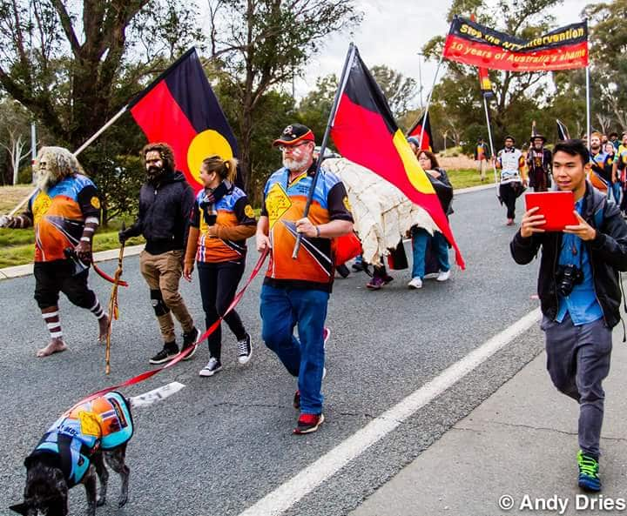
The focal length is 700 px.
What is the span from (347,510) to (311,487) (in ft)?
0.92

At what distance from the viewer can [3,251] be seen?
12609 mm

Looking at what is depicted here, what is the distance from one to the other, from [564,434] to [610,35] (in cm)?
6100

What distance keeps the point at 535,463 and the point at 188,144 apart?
4.40 m

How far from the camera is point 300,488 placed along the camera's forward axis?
11.5 feet

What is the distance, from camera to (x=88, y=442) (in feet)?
9.96

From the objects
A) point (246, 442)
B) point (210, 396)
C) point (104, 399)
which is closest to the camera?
point (104, 399)

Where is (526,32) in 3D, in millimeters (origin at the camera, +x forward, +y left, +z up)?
(45812, -13913, 14738)

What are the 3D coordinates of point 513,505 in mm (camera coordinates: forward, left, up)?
(3273, -933, -1159)

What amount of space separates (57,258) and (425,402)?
135 inches

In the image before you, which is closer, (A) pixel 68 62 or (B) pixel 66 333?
(B) pixel 66 333

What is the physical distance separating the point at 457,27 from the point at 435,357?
823 centimetres

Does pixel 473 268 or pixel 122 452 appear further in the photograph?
pixel 473 268

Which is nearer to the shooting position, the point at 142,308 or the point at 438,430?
the point at 438,430

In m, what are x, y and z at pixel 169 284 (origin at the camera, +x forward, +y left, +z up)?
(5.68, 1.17, -0.21)

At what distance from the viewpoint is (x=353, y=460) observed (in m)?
3.79

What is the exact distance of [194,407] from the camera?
15.5 feet

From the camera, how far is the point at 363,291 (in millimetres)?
8328

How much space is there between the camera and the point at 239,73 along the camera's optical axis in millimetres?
22453

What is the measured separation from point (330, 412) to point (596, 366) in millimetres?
1749

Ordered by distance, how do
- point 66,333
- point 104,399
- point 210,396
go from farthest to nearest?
point 66,333 → point 210,396 → point 104,399

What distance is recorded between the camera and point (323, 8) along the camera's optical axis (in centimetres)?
2039

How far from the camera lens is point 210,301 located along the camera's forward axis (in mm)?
5453
